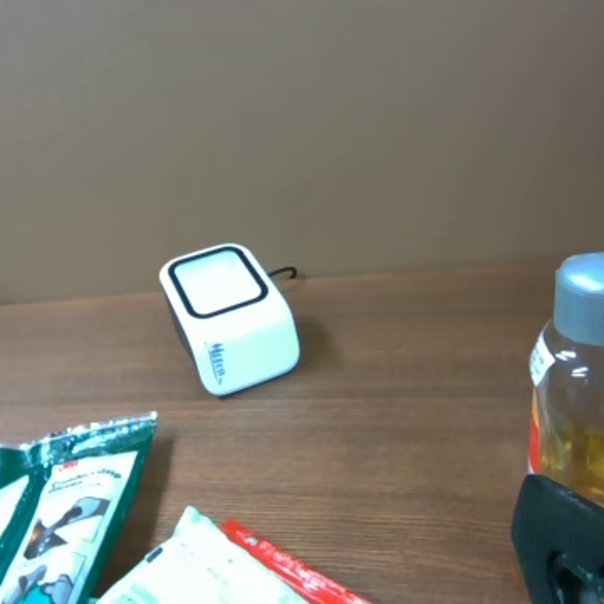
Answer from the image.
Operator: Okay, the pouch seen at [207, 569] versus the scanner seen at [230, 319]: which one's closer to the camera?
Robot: The pouch
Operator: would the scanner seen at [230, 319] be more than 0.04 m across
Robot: Yes
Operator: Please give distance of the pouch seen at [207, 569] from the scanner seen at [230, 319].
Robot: 20.7 cm
